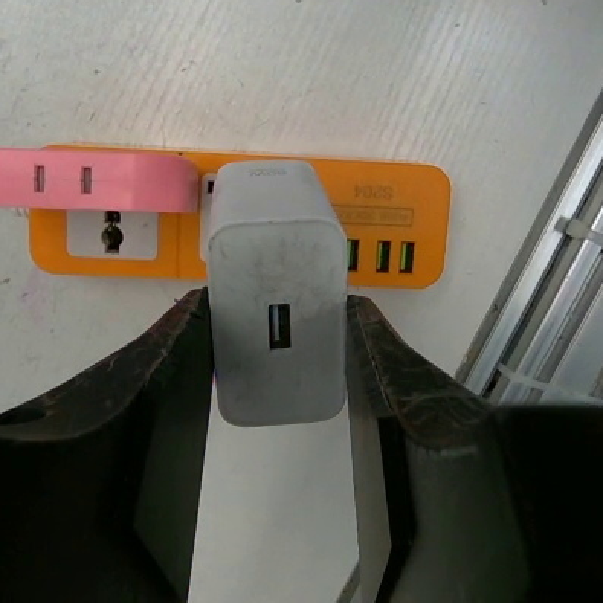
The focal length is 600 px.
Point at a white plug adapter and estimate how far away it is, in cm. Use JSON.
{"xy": [277, 240], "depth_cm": 13.3}
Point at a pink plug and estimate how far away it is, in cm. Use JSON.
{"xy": [2, 176], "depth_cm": 16.4}
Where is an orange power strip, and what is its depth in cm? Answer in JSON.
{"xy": [393, 206], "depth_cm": 23.1}
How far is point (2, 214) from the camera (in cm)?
25.1
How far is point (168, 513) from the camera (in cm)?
9.5
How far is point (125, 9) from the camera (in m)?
0.239
